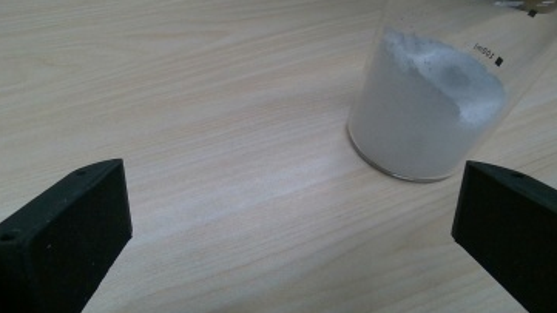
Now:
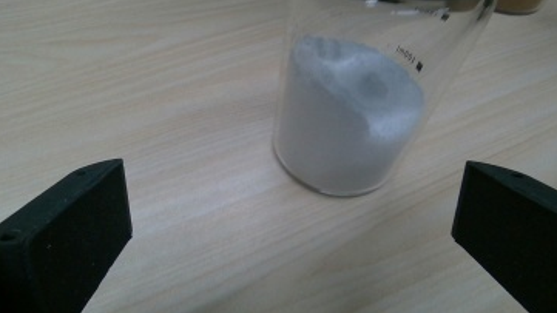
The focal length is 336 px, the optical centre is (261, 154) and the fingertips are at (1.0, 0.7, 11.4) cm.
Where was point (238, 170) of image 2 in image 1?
[314, 155]
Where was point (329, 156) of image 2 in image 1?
[406, 141]
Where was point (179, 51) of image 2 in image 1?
[249, 46]
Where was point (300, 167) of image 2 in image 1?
[377, 153]
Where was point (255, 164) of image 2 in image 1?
[331, 150]
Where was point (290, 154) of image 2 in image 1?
[368, 141]
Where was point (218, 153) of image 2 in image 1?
[294, 139]
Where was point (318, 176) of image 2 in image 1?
[396, 161]
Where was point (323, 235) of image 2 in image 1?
[393, 218]
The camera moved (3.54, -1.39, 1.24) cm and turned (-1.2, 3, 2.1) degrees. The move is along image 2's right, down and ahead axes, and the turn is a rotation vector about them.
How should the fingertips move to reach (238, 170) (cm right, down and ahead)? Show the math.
Match in image 1: (314, 155)
Lens distortion: small
Without the rotation = (314, 155) rotated by (1.2, -3, -2.1) degrees = (296, 146)
Disparity in x = 296 − 238 = 58 px
Pixels from centre = 296 − 261 = 35 px
Depth = (focal length × move right − pixels from centre × move ahead) ÷ disparity = (336 × 3.54 − 35 × 1.24) ÷ 58 = (1189.44 − 43.4) ÷ 58 = 1146.04 ÷ 58 = 19.8 cm
Right of the camera = (x − centre x) × depth ÷ focal length = (238 − 261) × 19.8 ÷ 336 = -1.4 cm
Down from the camera = (y − centre y) × depth ÷ focal length = (170 − 154) × 19.8 ÷ 336 = 0.9 cm
From the fingertips = (right, down, depth) − fingertips = (-1.4, 0.9, 19.8) − (1.0, 0.7, 11.4) = (-2.4, 0.2, 8.4) cm
Between the fingers? no
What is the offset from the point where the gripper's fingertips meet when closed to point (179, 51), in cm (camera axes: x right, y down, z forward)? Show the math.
Match in image 1: (249, 46)
Lens distortion: small
Without the rotation = (249, 46) rotated by (1.2, -3, -2.1) degrees = (227, 39)
Disparity in x = 227 − 179 = 48 px
Pixels from centre = 227 − 261 = -34 px
Depth = (focal length × move right − pixels from centre × move ahead) ÷ disparity = (336 × 3.54 − (-34) × 1.24) ÷ 48 = (1189.44 − (-42.16)) ÷ 48 = 1231.6 ÷ 48 = 25.7 cm
Right of the camera = (x − centre x) × depth ÷ focal length = (179 − 261) × 25.7 ÷ 336 = -6.3 cm
Down from the camera = (y − centre y) × depth ÷ focal length = (51 − 154) × 25.7 ÷ 336 = -7.9 cm
From the fingertips = (right, down, depth) − fingertips = (-6.3, -7.9, 25.7) − (1.0, 0.7, 11.4) = (-7.3, -8.6, 14.3) cm
Between the fingers? no
